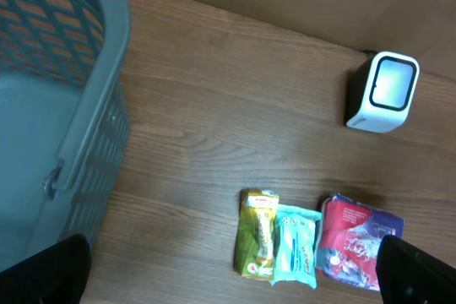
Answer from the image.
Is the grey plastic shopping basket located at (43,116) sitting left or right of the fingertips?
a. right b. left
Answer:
b
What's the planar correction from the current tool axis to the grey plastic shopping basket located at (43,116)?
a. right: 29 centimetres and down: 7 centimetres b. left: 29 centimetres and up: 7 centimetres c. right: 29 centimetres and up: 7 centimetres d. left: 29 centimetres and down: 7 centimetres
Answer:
d
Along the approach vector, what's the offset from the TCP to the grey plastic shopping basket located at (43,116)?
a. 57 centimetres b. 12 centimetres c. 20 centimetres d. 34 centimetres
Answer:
d
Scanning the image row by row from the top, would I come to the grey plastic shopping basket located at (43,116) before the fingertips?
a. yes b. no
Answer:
a
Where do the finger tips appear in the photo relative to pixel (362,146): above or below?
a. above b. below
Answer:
b
